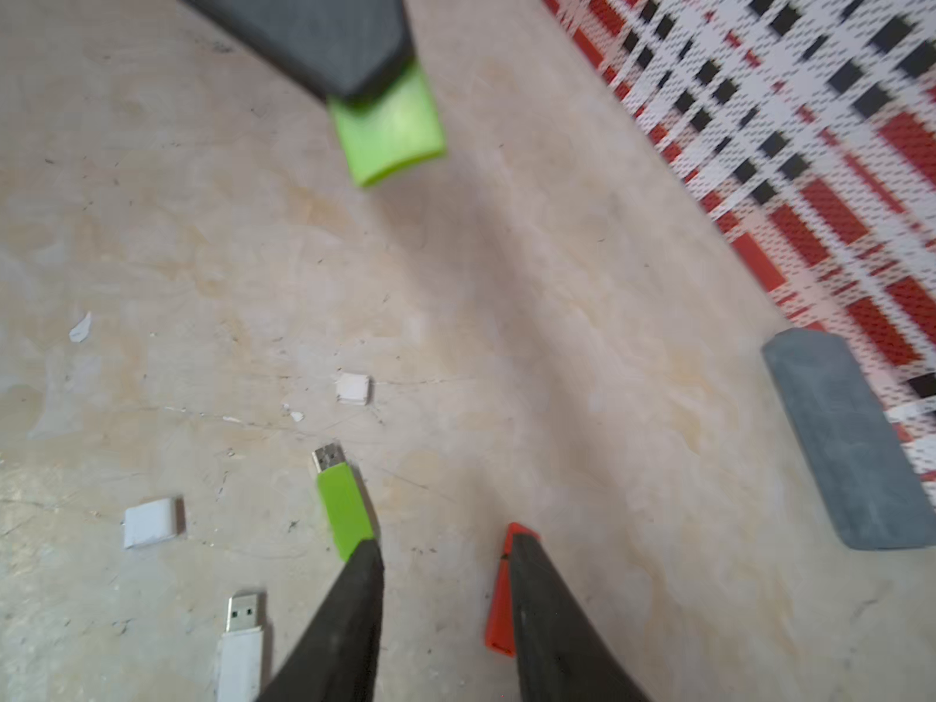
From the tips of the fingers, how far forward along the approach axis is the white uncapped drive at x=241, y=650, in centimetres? 3.3 centimetres
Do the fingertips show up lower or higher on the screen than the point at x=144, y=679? higher
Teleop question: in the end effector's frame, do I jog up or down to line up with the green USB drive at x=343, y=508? down
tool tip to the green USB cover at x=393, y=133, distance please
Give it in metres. 0.090 metres
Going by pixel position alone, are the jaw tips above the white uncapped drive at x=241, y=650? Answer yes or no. yes
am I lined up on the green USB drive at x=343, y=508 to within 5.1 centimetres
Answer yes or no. no
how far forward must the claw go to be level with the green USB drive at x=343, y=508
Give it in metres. 0.082 metres
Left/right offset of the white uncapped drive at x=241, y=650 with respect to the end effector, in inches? left by 3.4 inches
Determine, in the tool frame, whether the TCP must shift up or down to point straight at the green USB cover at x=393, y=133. up
